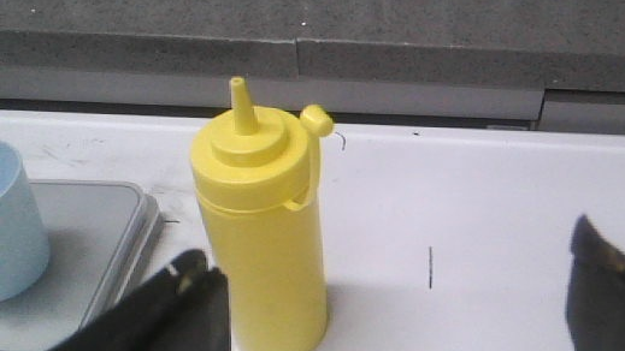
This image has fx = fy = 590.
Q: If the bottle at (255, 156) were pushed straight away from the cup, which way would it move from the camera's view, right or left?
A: right
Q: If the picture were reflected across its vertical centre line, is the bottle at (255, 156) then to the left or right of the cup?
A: left
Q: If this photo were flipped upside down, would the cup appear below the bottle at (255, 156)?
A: no
